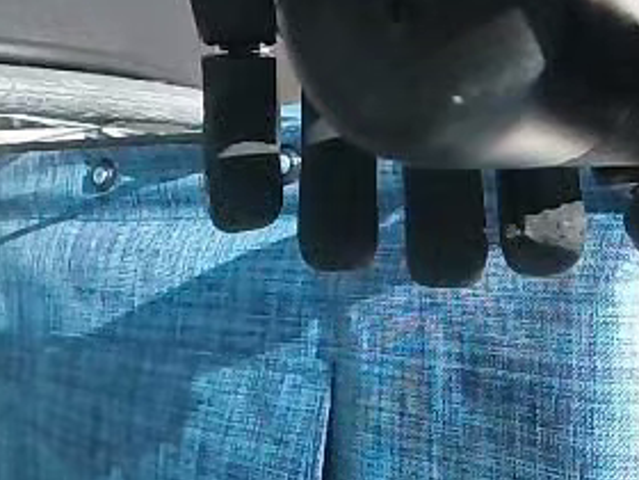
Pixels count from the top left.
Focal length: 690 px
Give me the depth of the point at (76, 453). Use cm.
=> 35.8
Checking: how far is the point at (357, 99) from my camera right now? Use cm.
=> 6.7
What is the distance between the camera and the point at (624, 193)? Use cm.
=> 17.1
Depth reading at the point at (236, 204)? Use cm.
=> 14.7
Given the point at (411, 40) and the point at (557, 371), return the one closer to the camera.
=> point at (411, 40)
